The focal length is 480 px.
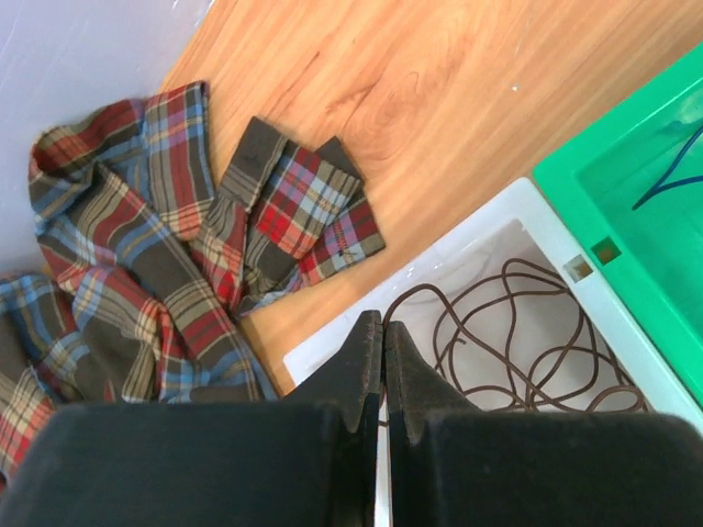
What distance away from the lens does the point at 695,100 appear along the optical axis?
0.467ft

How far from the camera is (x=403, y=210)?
0.844 feet

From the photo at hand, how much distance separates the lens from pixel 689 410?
0.415ft

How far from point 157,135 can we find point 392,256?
19.2 cm

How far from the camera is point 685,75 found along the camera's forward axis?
0.131 metres

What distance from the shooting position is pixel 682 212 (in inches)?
7.43

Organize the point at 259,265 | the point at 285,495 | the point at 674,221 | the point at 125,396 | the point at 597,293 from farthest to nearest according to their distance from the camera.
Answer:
1. the point at 125,396
2. the point at 259,265
3. the point at 674,221
4. the point at 597,293
5. the point at 285,495

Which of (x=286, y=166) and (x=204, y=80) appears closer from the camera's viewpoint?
(x=286, y=166)

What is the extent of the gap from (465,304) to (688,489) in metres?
0.206

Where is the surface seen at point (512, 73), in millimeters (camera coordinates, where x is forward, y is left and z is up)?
(229, -80, 94)

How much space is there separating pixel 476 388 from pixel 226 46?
267mm

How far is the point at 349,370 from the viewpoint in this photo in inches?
3.86

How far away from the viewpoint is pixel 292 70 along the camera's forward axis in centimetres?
29.5

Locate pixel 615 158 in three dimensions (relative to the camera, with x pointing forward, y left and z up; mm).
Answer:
(155, -90, 36)

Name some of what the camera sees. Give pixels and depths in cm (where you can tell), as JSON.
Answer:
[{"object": "white bin", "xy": [528, 203], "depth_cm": 15.1}, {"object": "brown cable", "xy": [506, 329]}]

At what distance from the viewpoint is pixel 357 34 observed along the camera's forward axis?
27.3cm

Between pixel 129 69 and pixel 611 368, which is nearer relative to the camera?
pixel 611 368

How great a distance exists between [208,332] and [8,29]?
0.199 meters
